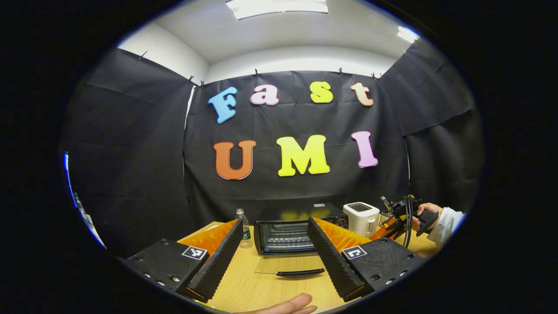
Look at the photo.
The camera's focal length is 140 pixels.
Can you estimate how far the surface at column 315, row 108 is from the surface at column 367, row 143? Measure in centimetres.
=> 47.2
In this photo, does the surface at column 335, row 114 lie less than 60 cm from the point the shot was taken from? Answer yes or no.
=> no
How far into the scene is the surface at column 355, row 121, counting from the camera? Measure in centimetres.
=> 88.8
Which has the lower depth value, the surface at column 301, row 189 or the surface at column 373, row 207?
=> surface at column 373, row 207
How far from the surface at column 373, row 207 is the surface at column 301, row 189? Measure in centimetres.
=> 46.5
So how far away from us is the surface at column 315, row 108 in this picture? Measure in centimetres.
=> 93.9
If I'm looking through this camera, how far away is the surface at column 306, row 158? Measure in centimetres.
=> 87.9
